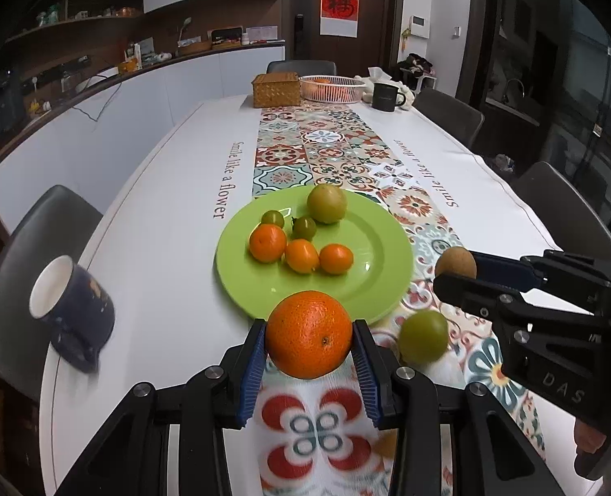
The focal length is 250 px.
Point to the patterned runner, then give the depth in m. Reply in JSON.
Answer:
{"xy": [320, 430], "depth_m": 0.161}

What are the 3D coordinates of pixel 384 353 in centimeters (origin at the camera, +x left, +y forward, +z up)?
(-3.1, 8.8, -4.1)

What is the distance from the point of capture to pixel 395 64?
65.13 inches

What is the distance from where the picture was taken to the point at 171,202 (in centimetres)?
36.7

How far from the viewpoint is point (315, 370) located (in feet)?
0.32

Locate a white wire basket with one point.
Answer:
(333, 87)

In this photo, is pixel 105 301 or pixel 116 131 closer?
pixel 105 301

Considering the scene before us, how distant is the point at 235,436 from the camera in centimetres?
15.4

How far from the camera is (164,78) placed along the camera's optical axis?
4.191 ft

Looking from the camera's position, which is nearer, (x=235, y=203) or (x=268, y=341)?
(x=268, y=341)

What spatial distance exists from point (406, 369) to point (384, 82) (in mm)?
1021

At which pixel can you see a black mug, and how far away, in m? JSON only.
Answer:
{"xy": [386, 95], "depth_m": 0.707}

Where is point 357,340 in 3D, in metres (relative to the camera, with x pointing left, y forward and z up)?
(-0.023, 0.103, -0.041)

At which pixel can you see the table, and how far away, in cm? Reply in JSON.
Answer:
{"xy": [157, 246], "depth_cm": 29.8}

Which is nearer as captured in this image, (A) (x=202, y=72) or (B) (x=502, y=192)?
(B) (x=502, y=192)

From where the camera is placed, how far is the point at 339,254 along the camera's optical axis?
0.25m

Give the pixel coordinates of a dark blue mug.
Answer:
(74, 311)

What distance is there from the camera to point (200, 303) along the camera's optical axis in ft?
0.80

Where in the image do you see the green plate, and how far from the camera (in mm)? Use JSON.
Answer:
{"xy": [377, 271], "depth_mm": 260}

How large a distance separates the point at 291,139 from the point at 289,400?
1.647 ft

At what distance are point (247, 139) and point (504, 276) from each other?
558 mm

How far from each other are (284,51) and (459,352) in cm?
189.8

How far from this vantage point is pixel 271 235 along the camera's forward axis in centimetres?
25.3
